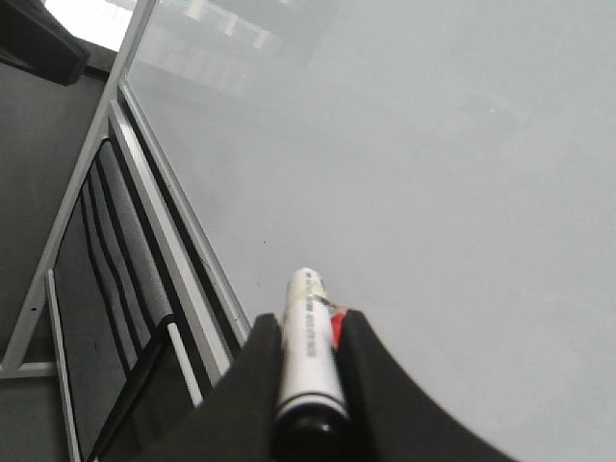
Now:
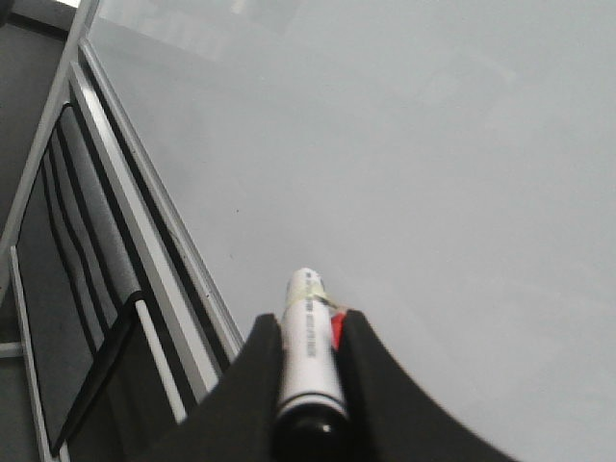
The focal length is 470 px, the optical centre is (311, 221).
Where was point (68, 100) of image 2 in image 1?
[107, 135]
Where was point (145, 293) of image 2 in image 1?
[177, 316]
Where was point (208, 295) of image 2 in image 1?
[236, 319]
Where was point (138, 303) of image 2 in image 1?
[170, 326]
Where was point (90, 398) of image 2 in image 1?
[122, 416]
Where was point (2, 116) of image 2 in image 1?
[45, 149]
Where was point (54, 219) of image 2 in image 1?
[91, 246]
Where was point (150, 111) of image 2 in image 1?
[184, 147]
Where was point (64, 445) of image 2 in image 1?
[96, 460]
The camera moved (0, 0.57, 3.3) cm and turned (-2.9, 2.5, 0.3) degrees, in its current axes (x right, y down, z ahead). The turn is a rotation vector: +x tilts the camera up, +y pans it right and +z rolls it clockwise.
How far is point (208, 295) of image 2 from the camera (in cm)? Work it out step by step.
Same point in image 1: (236, 319)
Lens distortion: small
Without the rotation = (236, 319) rotated by (2.9, -2.5, -0.3) degrees = (216, 296)
Shift in x = 216 − 208 = 8 px, too small to triangulate
Depth by eye ≈ 38.9 cm
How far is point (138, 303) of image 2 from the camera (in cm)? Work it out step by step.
Same point in image 1: (170, 326)
Lens distortion: small
Without the rotation = (170, 326) rotated by (2.9, -2.5, -0.3) degrees = (149, 303)
Shift in x = 149 − 138 = 11 px
Pixels from centre = 149 − 311 = -162 px
Depth = (focal length × move right − pixels from centre × move ahead) / shift = (470 × 0 − (-162) × 3.3) / 11 = (0 − (-534.6)) / 11 = 534.6 / 11 = 48.6 cm
